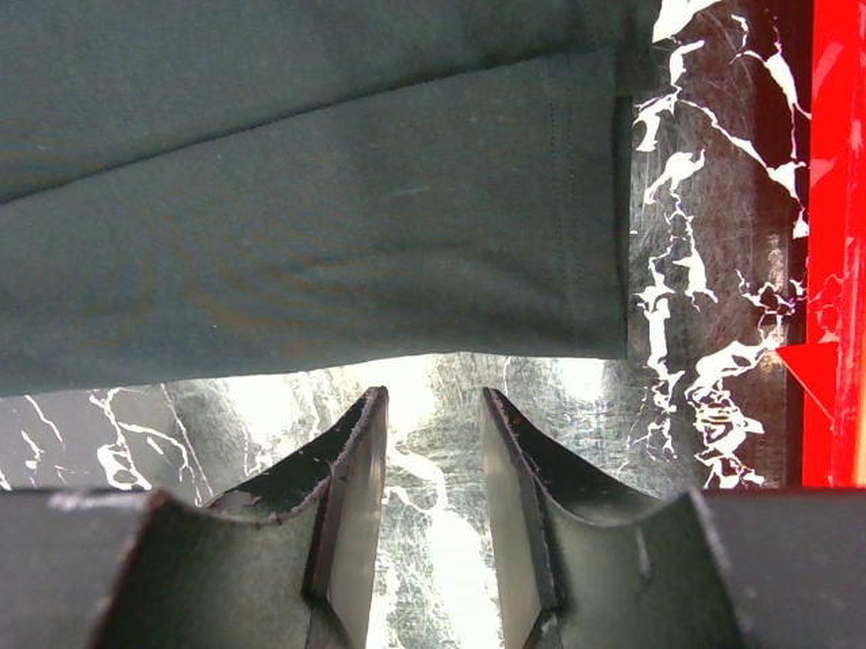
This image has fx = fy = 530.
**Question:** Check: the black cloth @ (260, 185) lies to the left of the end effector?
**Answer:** Yes

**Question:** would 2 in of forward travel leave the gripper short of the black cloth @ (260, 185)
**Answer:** Yes

